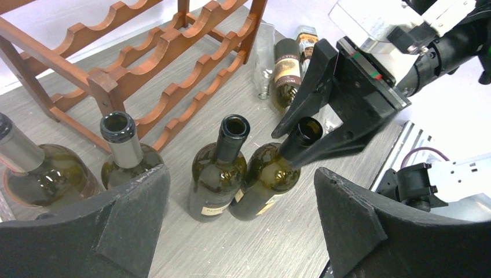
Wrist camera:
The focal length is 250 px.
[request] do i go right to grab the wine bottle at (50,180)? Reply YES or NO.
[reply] NO
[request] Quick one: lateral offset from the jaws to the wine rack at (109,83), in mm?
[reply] I'd say 141 mm to the left.
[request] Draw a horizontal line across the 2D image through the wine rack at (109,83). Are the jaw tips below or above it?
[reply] The jaw tips appear below the wine rack at (109,83) in the 2D image.
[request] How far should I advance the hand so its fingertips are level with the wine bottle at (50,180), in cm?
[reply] 5.4 cm more.
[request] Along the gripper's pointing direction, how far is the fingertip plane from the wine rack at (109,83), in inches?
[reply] The wine rack at (109,83) is 5.2 in ahead.
